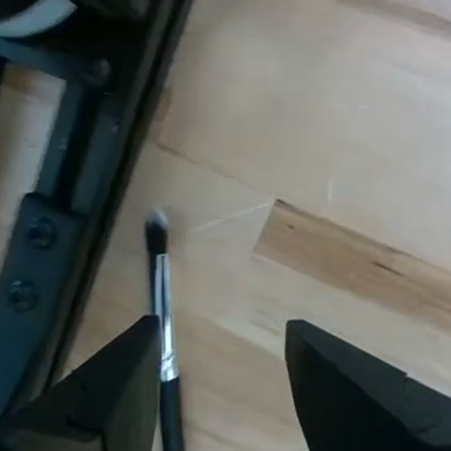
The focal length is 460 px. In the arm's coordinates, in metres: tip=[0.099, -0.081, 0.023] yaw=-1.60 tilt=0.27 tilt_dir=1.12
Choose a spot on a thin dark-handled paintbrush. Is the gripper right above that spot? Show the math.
Thin dark-handled paintbrush: pixel (158, 225)
Spot straight below the gripper: (242, 293)
Error right in the image: about -0.029 m
Error up in the image: about 0.020 m
Image right, in the arm's axes = (cos(yaw), sin(yaw)) = (cos(-1.60), sin(-1.60)) = (-0.029, -1.000)
Image up, in the arm's axes = (-sin(yaw), cos(yaw)) = (1.000, -0.029)
Move = error right * image right + error up * image up = -0.029 * (-0.029, -1.000) + 0.020 * (1.000, -0.029) = (0.021, 0.028) m
New position = tip + move = (0.099, -0.081) + (0.021, 0.028) = (0.120, -0.053) m
Distance to move = sqrt(0.021^2 + 0.028^2) = 0.035 m
Lined up (within 0.02 m)? 0.035 >= 0.02, so no
